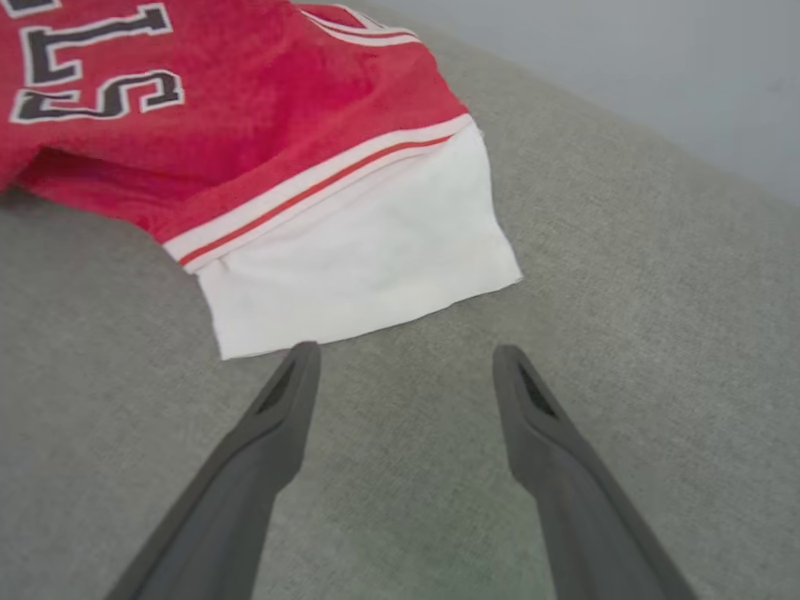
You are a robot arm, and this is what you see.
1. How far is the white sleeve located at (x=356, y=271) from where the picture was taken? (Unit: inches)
about 8 inches
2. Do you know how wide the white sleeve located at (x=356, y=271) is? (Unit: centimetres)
about 7 centimetres
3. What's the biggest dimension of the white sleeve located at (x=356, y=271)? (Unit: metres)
about 0.14 metres
